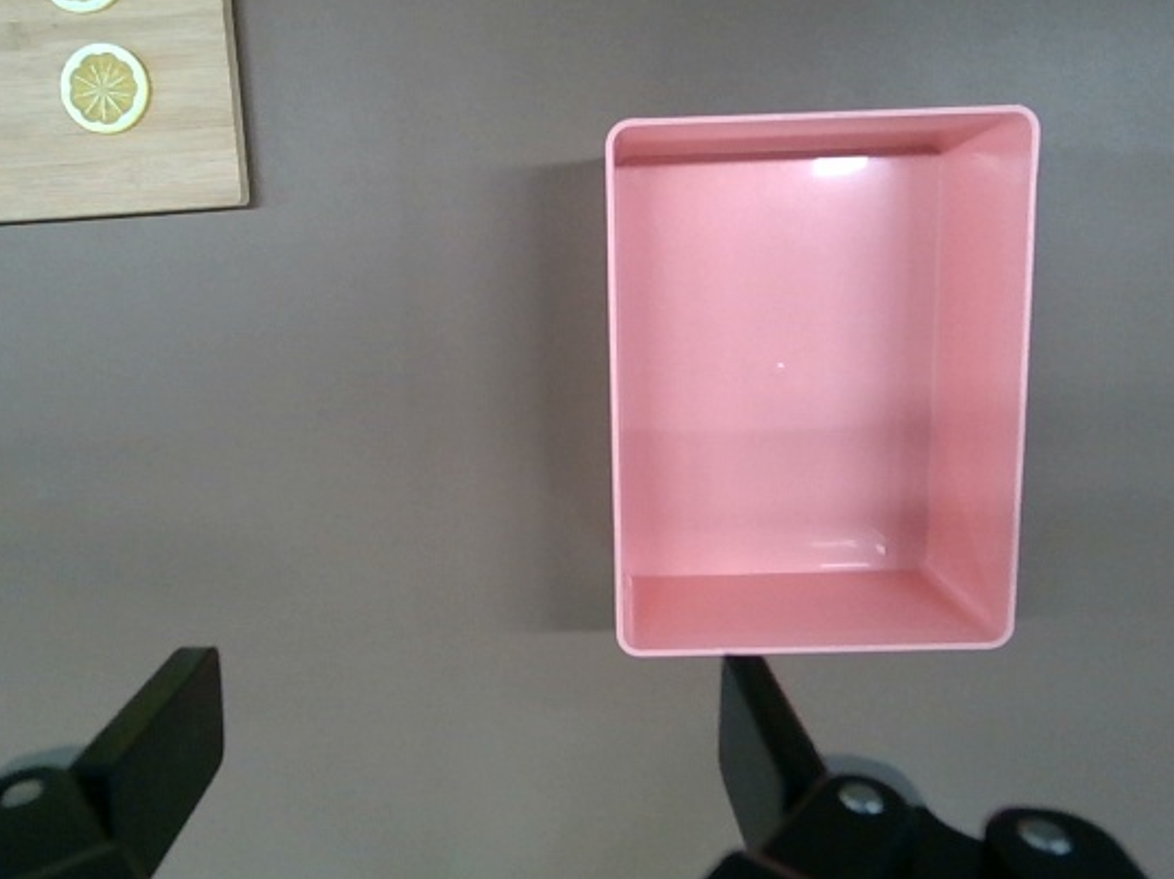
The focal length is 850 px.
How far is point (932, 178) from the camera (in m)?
0.568
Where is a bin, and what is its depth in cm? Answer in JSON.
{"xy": [820, 383], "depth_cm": 59.2}
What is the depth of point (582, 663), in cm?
62.8
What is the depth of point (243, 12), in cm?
56.8
